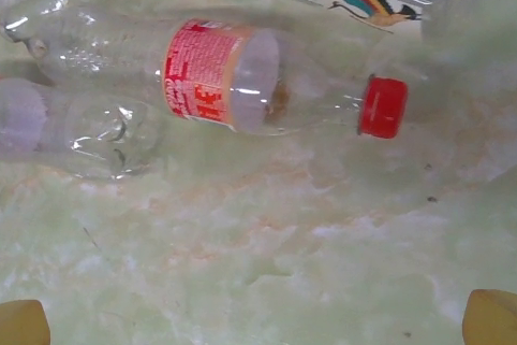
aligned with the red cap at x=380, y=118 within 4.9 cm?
No
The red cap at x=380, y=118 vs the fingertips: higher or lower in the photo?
Higher
